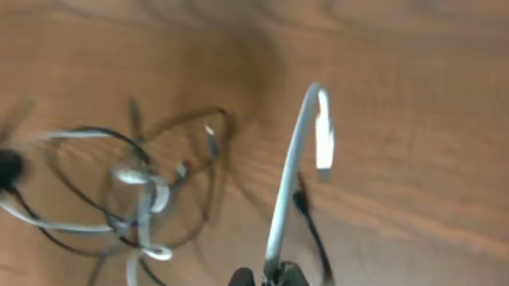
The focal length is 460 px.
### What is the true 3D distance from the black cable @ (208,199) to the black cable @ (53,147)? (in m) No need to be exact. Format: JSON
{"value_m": 0.30}

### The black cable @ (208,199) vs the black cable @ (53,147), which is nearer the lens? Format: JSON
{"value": "black cable @ (208,199)"}

